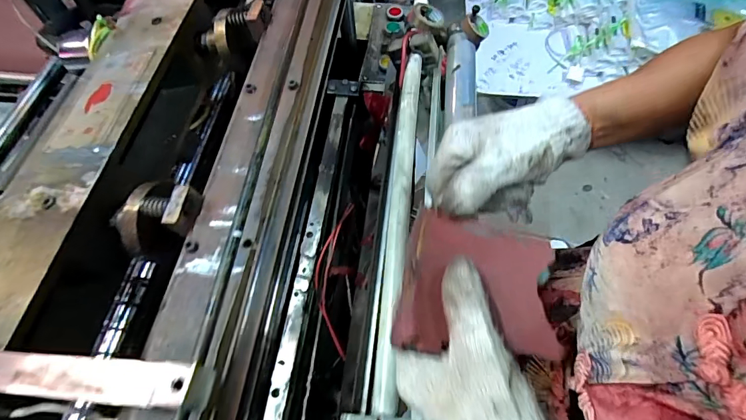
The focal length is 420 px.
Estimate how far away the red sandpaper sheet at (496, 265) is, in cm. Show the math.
Opposite edges: (391, 343), (561, 344)
Real size ≈ 11.0 cm
Size in pixels = √((561 − 391)² + (344 − 343)²) = 170 px
Depth = focal length × real size / size in pixels = 420 × 11.0 / 170 = 27.2 cm
